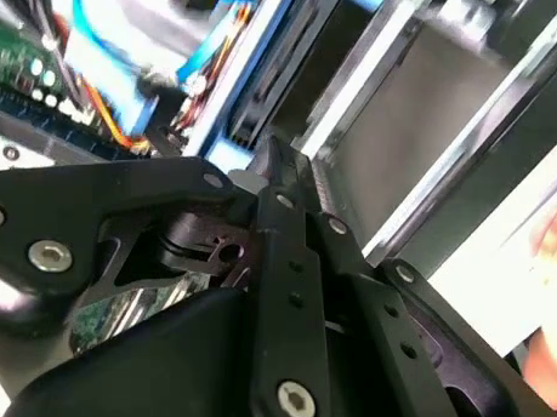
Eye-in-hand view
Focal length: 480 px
From the lens, the spot at column 350, row 169 is about 305 mm away.
Relative to the camera, the spot at column 285, row 135 is deeper than the spot at column 60, row 281 by 116 mm.
The real-world distance between the spot at column 285, row 135 and the spot at column 427, row 266 is approximately 74 mm.
The camera is separated from the spot at column 427, row 266 by 188 mm.
The actual distance between the spot at column 404, row 361 and the spot at column 331, row 158 is close to 267 mm.
